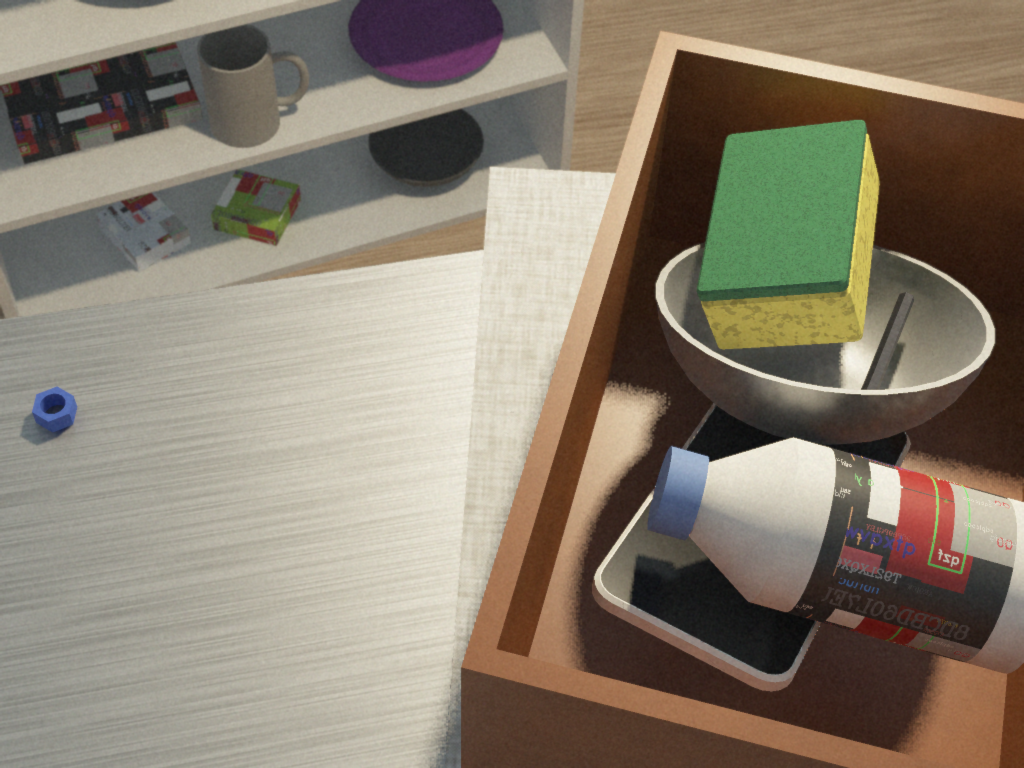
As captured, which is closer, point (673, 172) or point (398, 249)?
point (673, 172)

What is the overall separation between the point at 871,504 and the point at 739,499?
43 mm

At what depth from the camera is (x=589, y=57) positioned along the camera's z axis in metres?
2.092

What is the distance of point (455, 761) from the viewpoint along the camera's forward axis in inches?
22.99

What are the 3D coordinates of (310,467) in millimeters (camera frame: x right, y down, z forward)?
(-86, 35, 659)

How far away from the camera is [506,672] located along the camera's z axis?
475mm

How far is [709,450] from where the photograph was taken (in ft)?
1.972

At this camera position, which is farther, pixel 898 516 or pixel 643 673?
pixel 643 673

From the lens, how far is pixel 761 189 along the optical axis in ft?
2.012

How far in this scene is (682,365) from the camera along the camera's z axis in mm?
588

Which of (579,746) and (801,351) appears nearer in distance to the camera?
(579,746)

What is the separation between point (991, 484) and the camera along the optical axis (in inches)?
25.95

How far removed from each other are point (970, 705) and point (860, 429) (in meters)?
0.125

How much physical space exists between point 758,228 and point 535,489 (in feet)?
0.510

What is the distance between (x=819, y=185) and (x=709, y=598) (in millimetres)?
171

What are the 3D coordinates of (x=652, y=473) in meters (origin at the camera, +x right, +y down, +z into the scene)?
(0.060, 0.038, 0.658)

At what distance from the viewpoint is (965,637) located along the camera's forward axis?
513 mm
